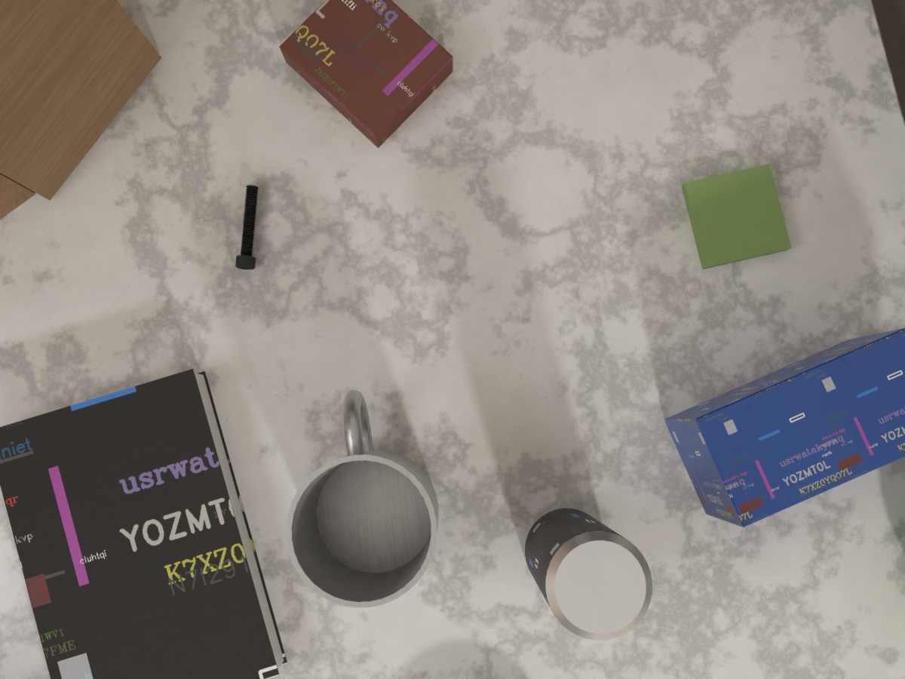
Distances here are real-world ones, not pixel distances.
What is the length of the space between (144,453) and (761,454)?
0.36 m

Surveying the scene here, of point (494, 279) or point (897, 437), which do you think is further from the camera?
point (494, 279)

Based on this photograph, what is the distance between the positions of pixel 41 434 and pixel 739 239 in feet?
1.48

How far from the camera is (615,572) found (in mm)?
458

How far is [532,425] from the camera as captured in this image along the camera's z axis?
0.60 metres

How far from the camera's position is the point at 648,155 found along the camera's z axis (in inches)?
24.16

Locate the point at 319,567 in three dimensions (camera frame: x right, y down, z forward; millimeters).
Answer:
(-76, 129, 529)

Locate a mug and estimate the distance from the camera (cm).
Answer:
(363, 520), 58.8 cm

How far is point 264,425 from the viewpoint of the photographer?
23.49 inches

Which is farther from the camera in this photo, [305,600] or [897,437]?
[305,600]

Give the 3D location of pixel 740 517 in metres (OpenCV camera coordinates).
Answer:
(0.160, 0.098, 0.517)

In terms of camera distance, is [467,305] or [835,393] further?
[467,305]

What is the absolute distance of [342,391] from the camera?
599 millimetres

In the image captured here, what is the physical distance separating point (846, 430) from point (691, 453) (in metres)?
0.09

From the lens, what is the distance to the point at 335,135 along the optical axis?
2.014ft

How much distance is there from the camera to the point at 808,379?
52.4 centimetres

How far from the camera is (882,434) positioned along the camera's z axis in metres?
0.52

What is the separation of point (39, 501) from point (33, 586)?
5.1 centimetres
